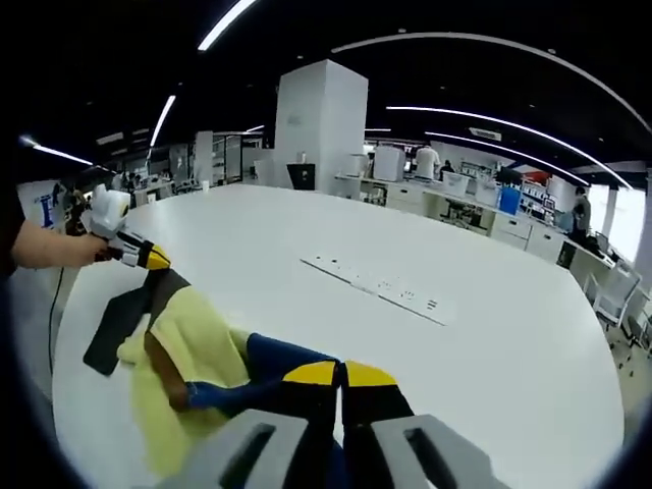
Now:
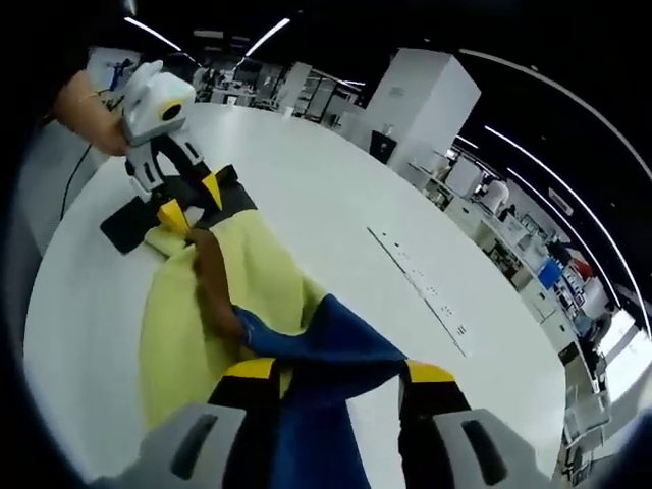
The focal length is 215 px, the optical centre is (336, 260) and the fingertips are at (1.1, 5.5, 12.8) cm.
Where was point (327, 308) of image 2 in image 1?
[251, 348]
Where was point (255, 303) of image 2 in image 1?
[204, 372]
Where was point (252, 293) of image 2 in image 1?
[199, 366]
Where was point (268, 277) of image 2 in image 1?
[204, 345]
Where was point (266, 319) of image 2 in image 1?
[218, 381]
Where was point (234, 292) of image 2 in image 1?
[184, 372]
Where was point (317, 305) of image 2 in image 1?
[246, 349]
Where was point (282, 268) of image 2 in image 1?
[212, 331]
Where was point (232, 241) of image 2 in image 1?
[168, 332]
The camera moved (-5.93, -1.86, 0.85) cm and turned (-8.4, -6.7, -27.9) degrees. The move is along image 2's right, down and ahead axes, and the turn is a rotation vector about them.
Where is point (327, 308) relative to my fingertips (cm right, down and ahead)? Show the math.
In image 1: (251, 348)
Lens distortion: too large to triangulate
Depth ≈ 16.2 cm
Right of the camera = (x − centre x) × depth ÷ focal length = (327 − 336) × 16.2 ÷ 215 = -0.7 cm
Down from the camera = (y − centre y) × depth ÷ focal length = (308 − 260) × 16.2 ÷ 215 = 3.6 cm
Offset = (right, down, depth) − fingertips = (-0.7, 3.6, 16.2) − (1.1, 5.5, 12.8) = (-1.8, -1.9, 3.4) cm
If I closed now, would that point be between the fingertips? no
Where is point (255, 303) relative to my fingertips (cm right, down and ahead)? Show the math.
In image 1: (204, 372)
Lens distortion: too large to triangulate
Depth ≈ 15.5 cm
Right of the camera ≈ -6.3 cm
Down from the camera ≈ 3.2 cm
Offset = (right, down, depth) − fingertips = (-6.3, 3.2, 15.5) − (1.1, 5.5, 12.8) = (-7.4, -2.3, 2.7) cm
If I closed now, would that point be between the fingertips? no
